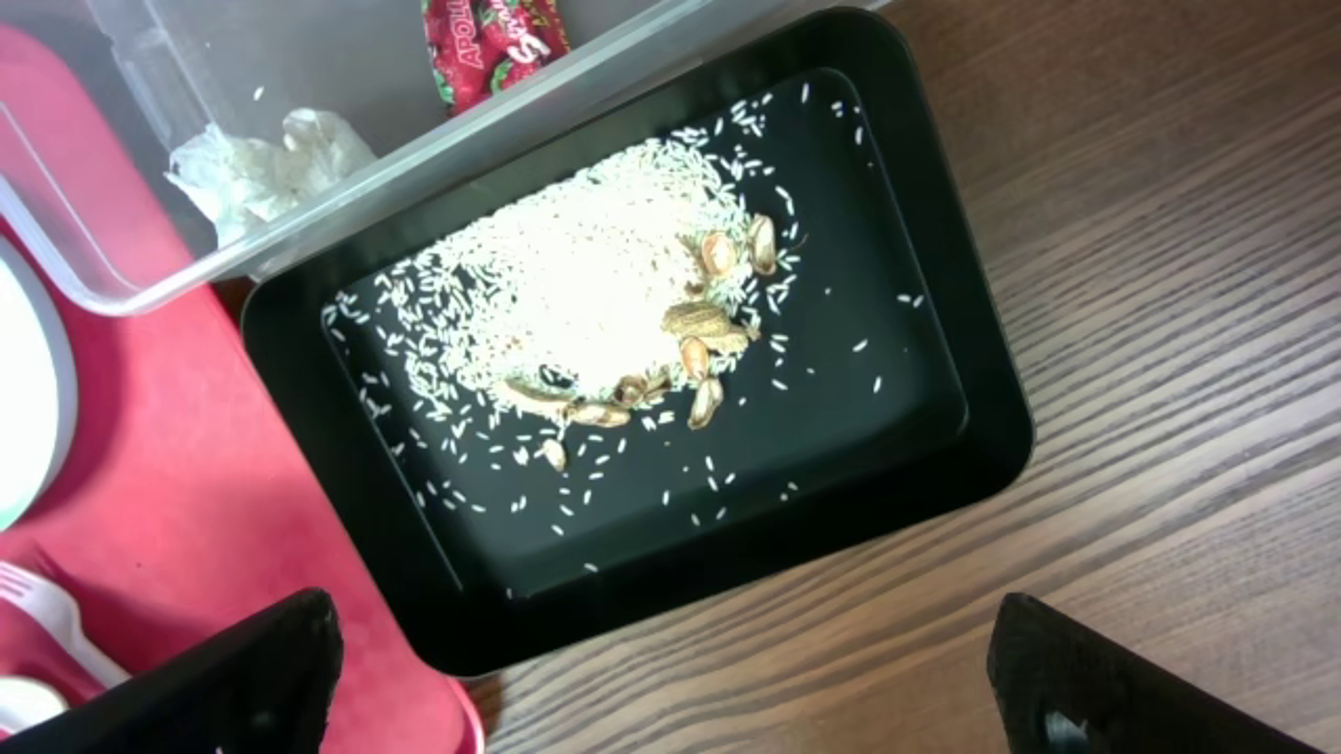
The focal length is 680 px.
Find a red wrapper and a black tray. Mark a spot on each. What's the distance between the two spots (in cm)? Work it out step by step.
Red wrapper: pixel (495, 38), depth ≈ 25.9 cm
Black tray: pixel (895, 453), depth ≈ 29.6 cm
Difference in the image plane ≈ 23.2 cm
Depth difference = 29.6 − 25.9 = 3.7 cm
Total distance = √(difference in the image plane² + depth difference²) = √(23.2² + 3.7²) = 23.5 cm
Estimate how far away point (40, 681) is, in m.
0.355
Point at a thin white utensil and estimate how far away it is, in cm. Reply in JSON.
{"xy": [57, 606], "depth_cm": 33.9}
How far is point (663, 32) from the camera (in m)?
0.179
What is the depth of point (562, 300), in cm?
28.8
